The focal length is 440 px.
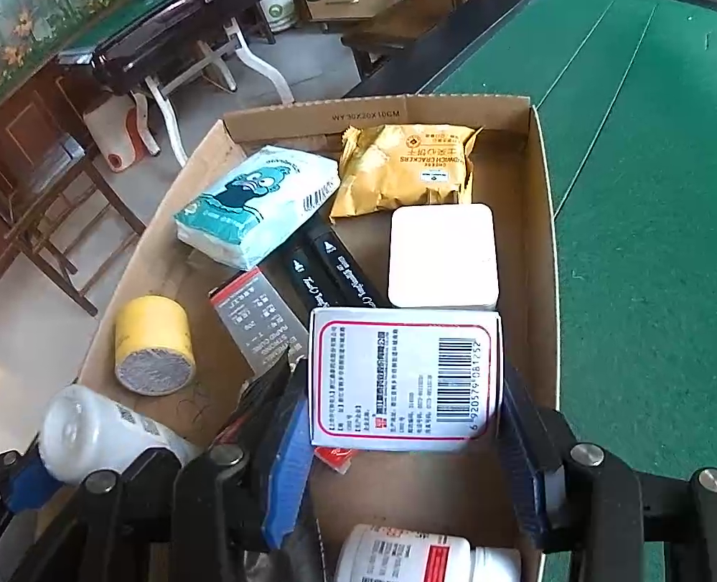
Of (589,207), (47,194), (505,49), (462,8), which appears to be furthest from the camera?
(47,194)

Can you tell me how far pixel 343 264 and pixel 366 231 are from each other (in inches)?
1.11

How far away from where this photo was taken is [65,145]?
1336 mm

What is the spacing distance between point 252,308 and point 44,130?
2.68 m

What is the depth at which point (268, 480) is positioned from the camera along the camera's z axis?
0.07m

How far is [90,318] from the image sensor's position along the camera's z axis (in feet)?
4.78

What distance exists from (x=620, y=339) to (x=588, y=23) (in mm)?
332

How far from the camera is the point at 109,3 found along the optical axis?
6.512 feet

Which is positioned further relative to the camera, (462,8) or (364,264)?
(462,8)

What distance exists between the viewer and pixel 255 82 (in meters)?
2.10

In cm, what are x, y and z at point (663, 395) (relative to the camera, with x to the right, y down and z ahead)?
(12.3, 4.6, 14.6)

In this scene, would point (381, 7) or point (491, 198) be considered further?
point (381, 7)

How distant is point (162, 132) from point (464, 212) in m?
2.23

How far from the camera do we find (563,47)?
30.3cm

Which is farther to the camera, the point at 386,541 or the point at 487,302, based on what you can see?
the point at 487,302

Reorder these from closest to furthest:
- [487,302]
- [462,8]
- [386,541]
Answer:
[386,541], [487,302], [462,8]

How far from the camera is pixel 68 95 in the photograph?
1.96 m

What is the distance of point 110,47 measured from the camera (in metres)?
1.03

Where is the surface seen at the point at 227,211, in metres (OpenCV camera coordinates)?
(-0.060, -0.035, 0.194)

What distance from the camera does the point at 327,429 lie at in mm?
98

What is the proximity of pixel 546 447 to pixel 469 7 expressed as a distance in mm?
459

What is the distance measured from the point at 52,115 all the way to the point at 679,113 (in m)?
2.79

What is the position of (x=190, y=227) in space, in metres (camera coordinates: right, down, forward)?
(-0.081, -0.029, 0.200)
